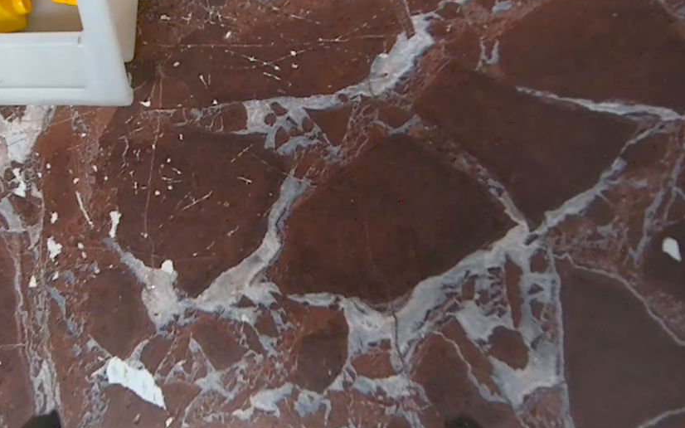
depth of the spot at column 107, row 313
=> around 22.3 centimeters
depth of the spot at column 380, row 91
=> around 23.2 centimeters
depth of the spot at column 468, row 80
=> around 23.3 centimeters
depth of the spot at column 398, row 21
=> around 23.5 centimeters
